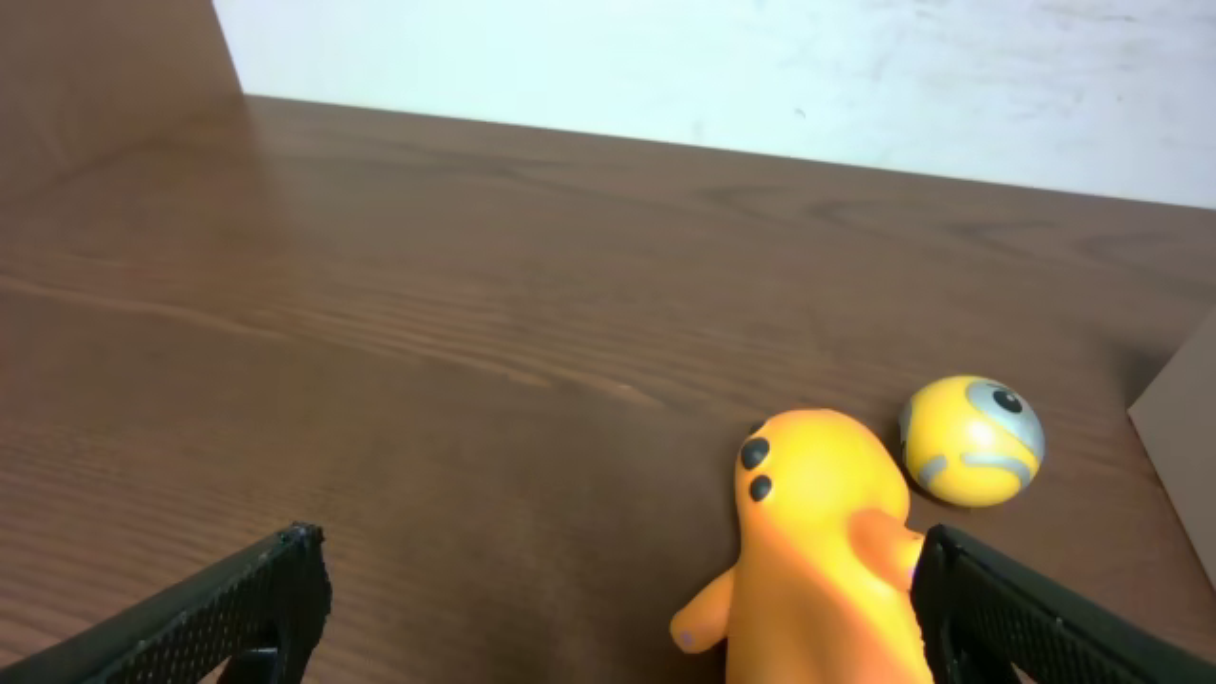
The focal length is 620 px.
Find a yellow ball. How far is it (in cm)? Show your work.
Position in the image: (969, 424)
Endpoints: (972, 377), (972, 506)
Size in pixels = 506 − 377 = 129 px
Physical size ≈ 5.6 cm
Distance = focal length × physical size / size in pixels = 620 × 5.6 / 129 = 26.9 cm
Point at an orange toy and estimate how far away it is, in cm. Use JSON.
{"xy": [808, 607], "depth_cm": 18.8}
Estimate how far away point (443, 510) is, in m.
0.275
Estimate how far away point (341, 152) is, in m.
0.559
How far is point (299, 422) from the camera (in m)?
0.311
